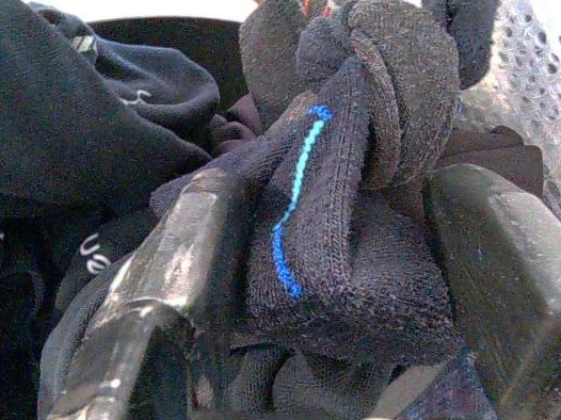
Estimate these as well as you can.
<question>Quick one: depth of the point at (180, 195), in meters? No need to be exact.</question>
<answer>0.08</answer>
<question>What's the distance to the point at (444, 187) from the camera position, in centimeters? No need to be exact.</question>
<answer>8</answer>
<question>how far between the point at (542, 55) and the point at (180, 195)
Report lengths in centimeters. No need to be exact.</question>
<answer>16</answer>
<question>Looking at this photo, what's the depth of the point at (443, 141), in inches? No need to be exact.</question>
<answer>4</answer>
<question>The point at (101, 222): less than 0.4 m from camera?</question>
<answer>yep</answer>
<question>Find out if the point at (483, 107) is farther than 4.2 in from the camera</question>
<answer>yep</answer>
